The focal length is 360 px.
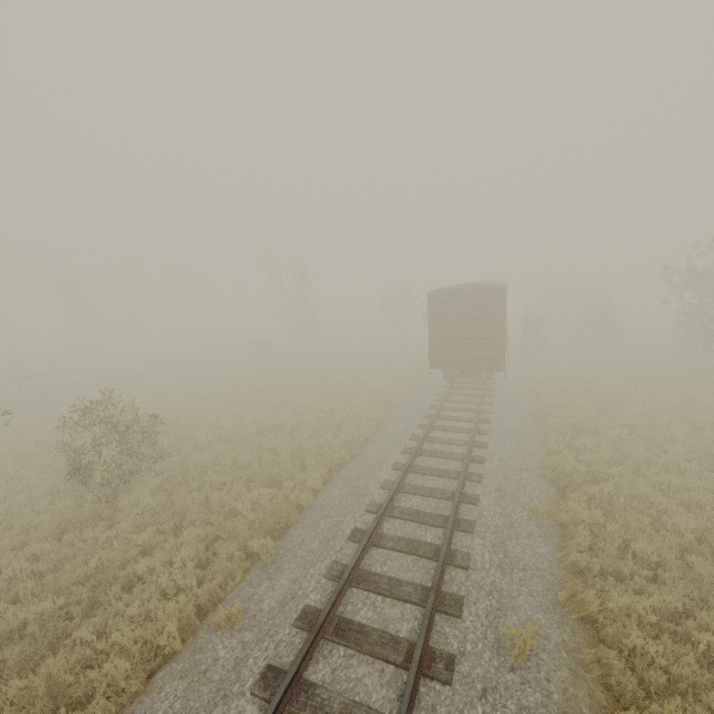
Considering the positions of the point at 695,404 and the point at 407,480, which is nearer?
the point at 407,480

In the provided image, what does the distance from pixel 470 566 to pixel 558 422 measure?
30.7 feet

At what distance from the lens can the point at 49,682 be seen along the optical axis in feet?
17.7

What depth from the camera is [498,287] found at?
15.4 m

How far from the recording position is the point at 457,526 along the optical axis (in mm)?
7762

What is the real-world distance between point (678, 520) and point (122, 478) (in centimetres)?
1452

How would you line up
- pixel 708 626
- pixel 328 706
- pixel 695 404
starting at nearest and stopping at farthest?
pixel 328 706 < pixel 708 626 < pixel 695 404

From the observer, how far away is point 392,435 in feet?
43.0

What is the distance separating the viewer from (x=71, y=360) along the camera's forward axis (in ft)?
107

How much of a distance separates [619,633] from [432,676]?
3.37 m

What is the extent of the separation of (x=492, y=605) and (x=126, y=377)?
28076mm

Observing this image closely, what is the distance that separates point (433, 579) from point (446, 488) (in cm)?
330

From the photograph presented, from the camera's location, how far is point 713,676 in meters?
5.20

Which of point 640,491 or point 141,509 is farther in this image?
point 141,509

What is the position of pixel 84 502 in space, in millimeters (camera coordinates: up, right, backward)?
(-4034, -7557, -9891)

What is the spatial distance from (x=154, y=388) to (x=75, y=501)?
508 inches

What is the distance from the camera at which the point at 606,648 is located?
5215mm

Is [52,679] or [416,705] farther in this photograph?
[52,679]

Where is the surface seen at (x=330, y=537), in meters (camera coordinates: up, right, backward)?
(-3.98, -0.58, -7.89)

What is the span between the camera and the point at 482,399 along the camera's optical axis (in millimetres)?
15578

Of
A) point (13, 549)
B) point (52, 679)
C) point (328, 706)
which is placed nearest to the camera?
point (328, 706)

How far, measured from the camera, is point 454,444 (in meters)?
11.7
